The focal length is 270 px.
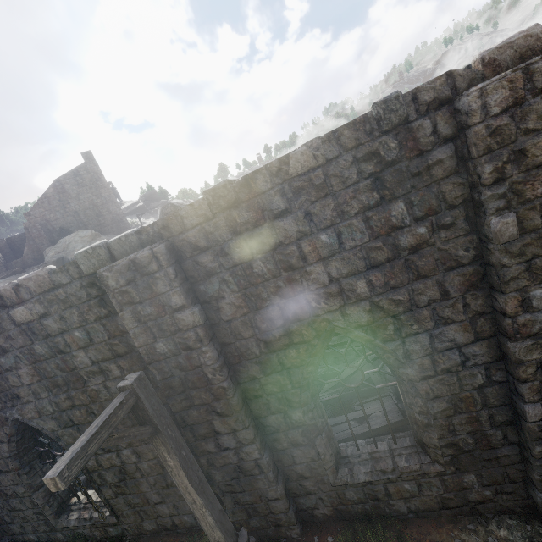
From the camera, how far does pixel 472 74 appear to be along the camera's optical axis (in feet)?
10.5

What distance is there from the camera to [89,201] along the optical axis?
36594 millimetres

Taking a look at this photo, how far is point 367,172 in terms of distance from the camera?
3645 mm

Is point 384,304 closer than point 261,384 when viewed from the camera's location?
Yes

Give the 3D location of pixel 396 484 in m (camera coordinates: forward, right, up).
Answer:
(5.14, 2.39, -4.06)

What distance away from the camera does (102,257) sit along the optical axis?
14.8 feet

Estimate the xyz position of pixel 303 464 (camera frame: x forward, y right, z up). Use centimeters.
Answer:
(538, 65, -384)

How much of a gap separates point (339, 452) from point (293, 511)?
59.7 inches

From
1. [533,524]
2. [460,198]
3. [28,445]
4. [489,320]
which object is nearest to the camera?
[460,198]

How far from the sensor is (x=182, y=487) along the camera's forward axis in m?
4.28

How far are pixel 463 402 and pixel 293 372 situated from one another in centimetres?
280

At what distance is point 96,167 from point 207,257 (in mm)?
41572

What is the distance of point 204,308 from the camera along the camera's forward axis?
4676mm

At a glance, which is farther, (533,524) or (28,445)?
(28,445)

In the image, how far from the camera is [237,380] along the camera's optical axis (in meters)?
5.05

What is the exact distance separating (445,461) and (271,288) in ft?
14.4

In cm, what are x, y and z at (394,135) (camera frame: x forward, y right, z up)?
(348, 158, 173)

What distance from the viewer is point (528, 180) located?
316cm

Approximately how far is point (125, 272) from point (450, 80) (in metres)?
5.11

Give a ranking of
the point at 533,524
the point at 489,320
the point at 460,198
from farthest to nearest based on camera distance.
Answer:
the point at 533,524
the point at 489,320
the point at 460,198

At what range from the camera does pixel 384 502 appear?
5.32m

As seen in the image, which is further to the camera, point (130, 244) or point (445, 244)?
point (130, 244)

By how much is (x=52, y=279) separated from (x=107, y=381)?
2.28m
